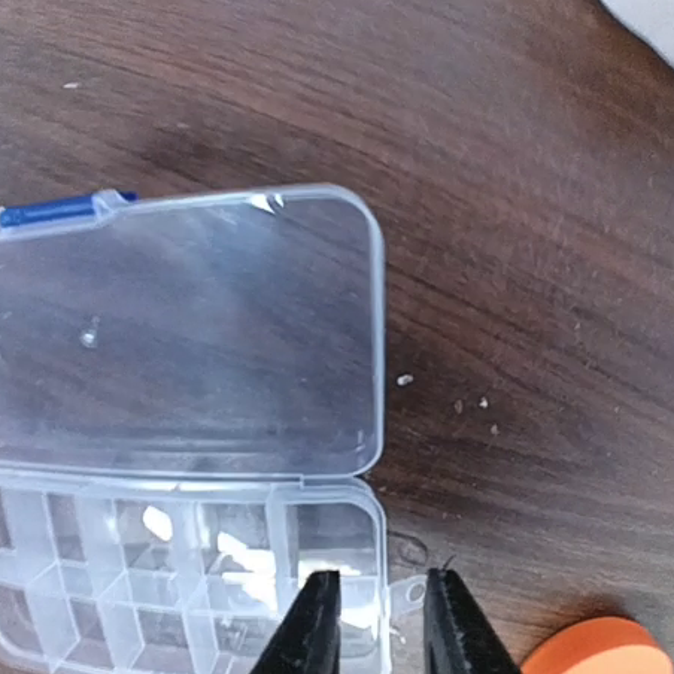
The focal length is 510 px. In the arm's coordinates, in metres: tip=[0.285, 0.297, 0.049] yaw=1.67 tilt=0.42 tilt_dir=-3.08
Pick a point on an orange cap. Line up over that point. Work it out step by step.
Orange cap: pixel (598, 652)
Where the gripper would land: (378, 532)
Gap right in the image ≈ 0.062 m
Gap up in the image ≈ -0.040 m
Image right, in the arm's axes = (cos(yaw), sin(yaw)) = (cos(1.67), sin(1.67)) = (-0.099, 0.995)
Image up, in the arm's axes = (-sin(yaw), cos(yaw)) = (-0.995, -0.099)
Move = gap right × image right + gap up × image up = 0.062 × (-0.099, 0.995) + (-0.040) × (-0.995, -0.099) = (0.034, 0.066) m
Target = tip + move = (0.285, 0.297) + (0.034, 0.066) = (0.319, 0.363) m
Length of the move = √(0.034² + 0.066²) = 0.074 m
Lined up to begin with (within 0.02 m)? 0.074 ≥ 0.02, so no
